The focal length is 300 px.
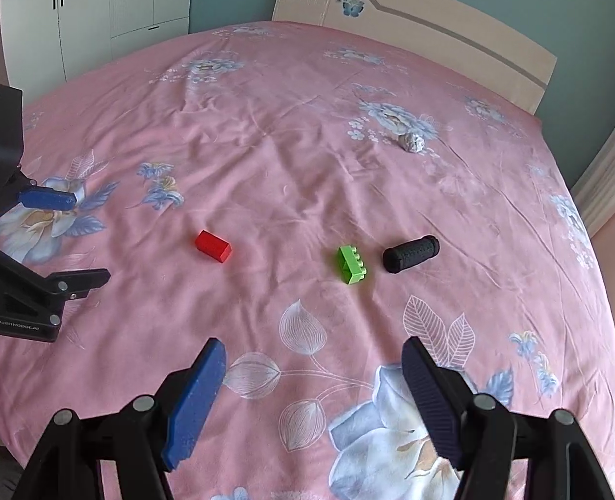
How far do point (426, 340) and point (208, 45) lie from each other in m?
1.318

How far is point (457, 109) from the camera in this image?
93.7cm

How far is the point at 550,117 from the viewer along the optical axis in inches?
50.24

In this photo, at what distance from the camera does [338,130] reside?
1.946 ft

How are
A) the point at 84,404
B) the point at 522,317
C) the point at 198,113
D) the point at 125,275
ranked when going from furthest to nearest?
the point at 198,113 → the point at 522,317 → the point at 125,275 → the point at 84,404

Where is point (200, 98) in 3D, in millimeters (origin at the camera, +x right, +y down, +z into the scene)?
(-253, -361, 617)

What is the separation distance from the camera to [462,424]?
0.208 feet

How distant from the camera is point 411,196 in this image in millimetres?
489

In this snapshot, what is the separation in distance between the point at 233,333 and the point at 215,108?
0.513 meters

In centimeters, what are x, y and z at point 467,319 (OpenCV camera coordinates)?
(20.8, 8.7, 34.4)

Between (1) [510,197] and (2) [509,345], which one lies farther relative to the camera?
(1) [510,197]

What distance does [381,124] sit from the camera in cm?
66.1

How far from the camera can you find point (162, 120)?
0.525 meters

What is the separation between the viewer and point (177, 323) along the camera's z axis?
0.946 feet

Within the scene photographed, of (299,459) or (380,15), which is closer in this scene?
(299,459)

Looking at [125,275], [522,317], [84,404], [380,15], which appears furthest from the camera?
[380,15]

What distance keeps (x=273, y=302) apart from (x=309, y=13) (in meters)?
1.992

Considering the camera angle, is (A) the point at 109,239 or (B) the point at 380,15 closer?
(A) the point at 109,239

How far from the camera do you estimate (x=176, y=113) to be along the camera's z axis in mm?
547

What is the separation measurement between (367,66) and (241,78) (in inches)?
22.90

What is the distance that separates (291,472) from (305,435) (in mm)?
38

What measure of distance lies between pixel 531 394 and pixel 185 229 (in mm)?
513

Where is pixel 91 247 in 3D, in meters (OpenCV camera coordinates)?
(-0.282, -0.008, 0.321)
